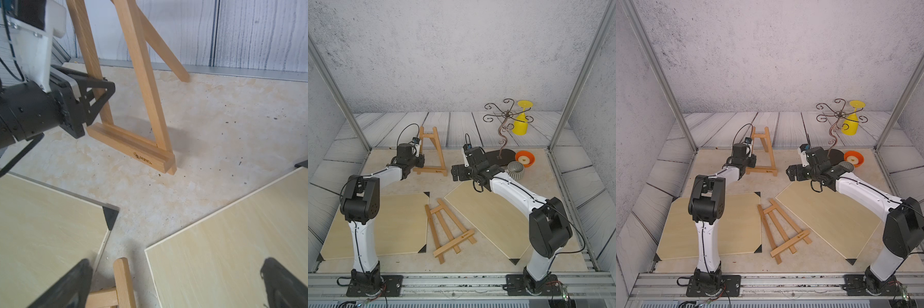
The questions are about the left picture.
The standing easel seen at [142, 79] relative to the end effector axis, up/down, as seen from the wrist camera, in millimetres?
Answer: up by 78
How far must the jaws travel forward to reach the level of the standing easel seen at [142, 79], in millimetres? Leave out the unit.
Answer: 171
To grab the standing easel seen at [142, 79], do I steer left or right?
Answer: left
